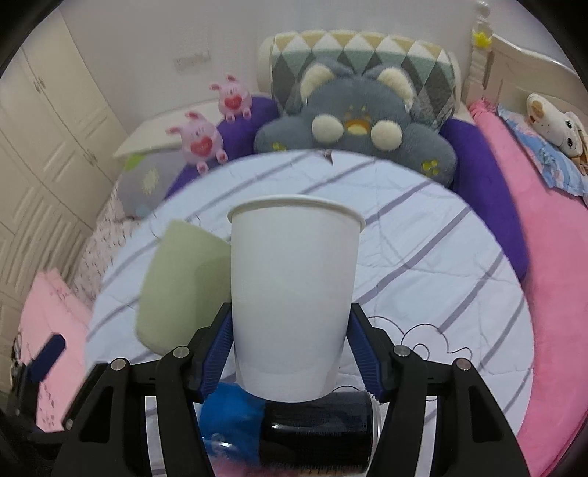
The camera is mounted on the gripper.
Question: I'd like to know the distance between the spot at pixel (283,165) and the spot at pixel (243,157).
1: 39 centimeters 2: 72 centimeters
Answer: 1

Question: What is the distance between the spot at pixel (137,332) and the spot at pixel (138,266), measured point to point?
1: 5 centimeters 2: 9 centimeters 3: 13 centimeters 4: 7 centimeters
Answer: 3

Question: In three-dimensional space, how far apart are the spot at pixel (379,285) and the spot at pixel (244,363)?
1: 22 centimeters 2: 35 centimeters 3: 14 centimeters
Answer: 3

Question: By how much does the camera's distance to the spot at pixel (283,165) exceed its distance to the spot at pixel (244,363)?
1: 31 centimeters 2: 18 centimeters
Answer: 2

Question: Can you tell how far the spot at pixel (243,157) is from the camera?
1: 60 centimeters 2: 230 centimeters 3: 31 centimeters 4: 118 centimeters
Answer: 1

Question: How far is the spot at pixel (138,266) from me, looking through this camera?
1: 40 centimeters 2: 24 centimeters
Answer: 2

